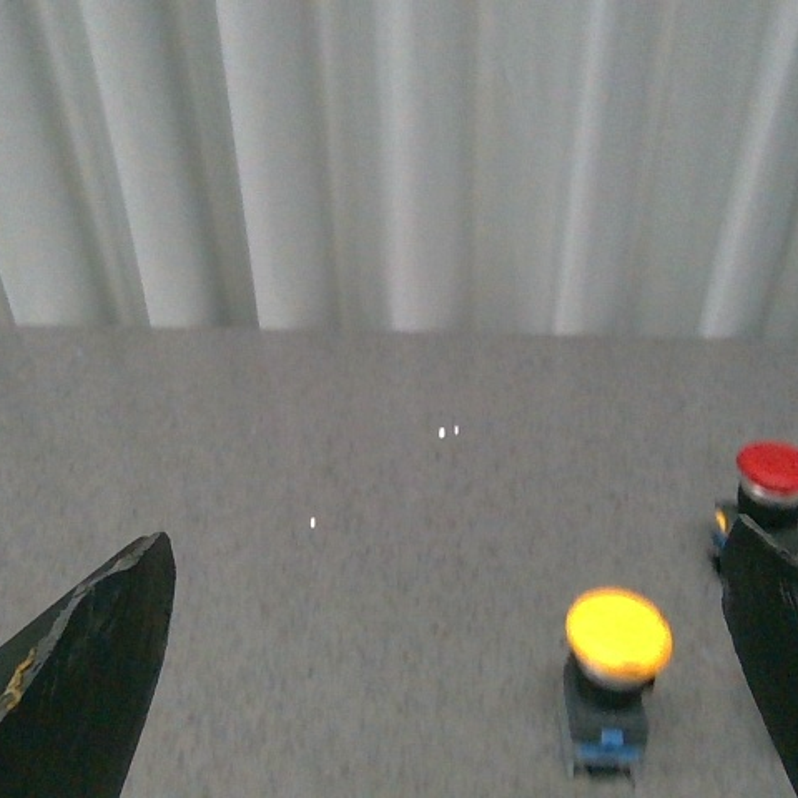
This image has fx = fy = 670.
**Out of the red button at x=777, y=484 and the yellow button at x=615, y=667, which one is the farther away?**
the red button

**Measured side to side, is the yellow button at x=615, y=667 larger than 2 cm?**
yes

